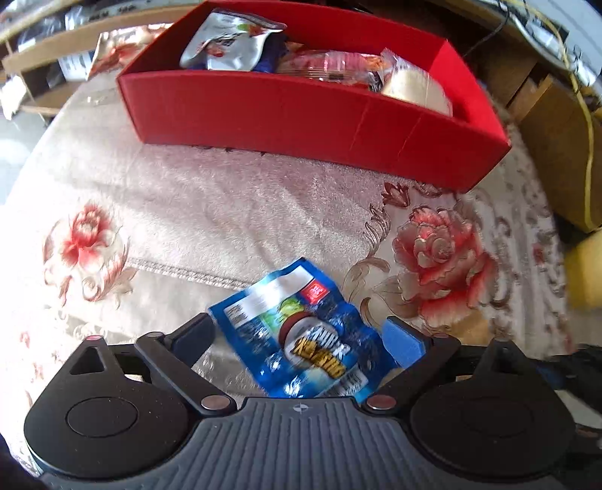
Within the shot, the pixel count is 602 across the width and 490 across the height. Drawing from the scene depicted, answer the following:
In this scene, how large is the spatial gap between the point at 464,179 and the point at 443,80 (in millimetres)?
138

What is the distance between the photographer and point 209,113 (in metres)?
0.164

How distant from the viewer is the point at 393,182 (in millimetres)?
204

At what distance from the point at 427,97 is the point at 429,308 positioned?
0.514 feet

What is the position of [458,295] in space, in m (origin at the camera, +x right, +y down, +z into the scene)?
(0.112, 0.030, 0.176)

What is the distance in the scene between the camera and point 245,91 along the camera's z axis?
0.483 feet

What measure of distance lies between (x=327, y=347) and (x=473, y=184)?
6.97 inches

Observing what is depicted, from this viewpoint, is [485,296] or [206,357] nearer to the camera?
[206,357]

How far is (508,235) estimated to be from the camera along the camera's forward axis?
0.662 feet

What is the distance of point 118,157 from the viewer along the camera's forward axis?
0.184 m

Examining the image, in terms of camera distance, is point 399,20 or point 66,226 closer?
point 66,226

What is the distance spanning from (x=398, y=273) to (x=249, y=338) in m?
0.104

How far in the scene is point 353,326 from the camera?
0.142m

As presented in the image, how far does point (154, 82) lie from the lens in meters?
0.137

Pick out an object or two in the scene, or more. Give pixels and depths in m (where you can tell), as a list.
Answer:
- flowered tablecloth [187, 210]: 0.174 m
- blue snack packet [301, 331]: 0.134 m
- red box [301, 113]: 0.161 m
- yellow cable [590, 139]

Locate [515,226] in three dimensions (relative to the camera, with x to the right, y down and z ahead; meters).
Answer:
(0.203, -0.026, 0.207)

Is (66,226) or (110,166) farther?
(110,166)

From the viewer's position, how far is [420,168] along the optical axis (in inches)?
7.56
